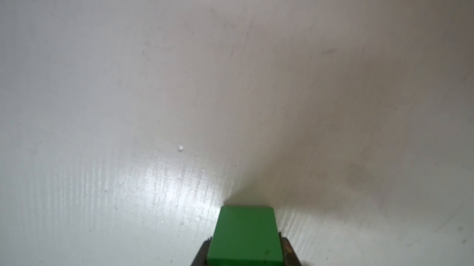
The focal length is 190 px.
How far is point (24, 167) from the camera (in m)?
0.115
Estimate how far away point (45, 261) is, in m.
0.130
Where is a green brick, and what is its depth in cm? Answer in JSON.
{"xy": [245, 257], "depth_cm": 7.7}
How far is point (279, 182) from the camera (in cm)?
12.1
